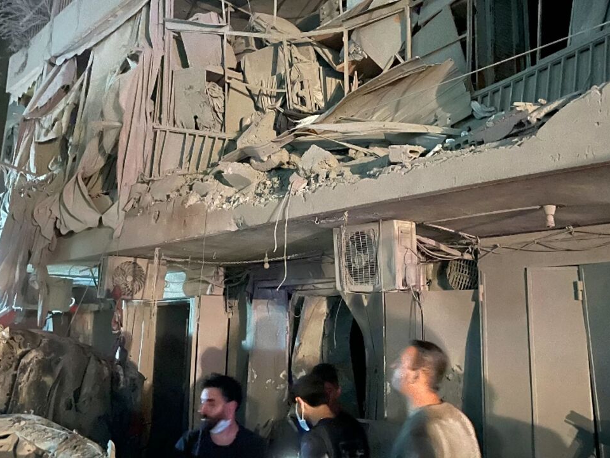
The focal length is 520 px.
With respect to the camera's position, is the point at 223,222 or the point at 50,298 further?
the point at 50,298

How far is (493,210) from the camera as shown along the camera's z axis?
13.8 ft

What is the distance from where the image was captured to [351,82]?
800cm

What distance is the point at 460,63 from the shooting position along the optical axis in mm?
6749

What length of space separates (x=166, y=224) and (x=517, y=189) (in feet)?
12.9

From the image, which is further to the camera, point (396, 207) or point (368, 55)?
point (368, 55)

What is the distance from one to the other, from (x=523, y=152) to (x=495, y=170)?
0.21m

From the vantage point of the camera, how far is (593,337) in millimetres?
4629

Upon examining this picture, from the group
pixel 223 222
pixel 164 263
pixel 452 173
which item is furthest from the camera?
pixel 164 263

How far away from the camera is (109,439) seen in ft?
22.3

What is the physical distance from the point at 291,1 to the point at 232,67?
1969mm

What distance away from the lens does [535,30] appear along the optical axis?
6681mm

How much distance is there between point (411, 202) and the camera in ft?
13.2

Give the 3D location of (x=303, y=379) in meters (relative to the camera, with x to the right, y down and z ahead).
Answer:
(-0.01, 1.32, 4.59)

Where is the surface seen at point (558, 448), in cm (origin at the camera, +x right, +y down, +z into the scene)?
(232, 202, 467)

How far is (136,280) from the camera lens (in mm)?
6994

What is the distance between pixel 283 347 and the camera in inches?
306

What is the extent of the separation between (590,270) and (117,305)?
5989 mm

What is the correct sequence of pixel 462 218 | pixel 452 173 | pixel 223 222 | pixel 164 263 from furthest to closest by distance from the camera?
pixel 164 263 → pixel 223 222 → pixel 462 218 → pixel 452 173

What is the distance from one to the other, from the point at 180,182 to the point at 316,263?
2109 mm

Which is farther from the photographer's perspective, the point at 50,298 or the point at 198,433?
the point at 50,298

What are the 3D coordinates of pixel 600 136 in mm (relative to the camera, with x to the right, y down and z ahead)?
(1686, -528, 2893)

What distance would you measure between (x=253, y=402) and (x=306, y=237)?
132 inches
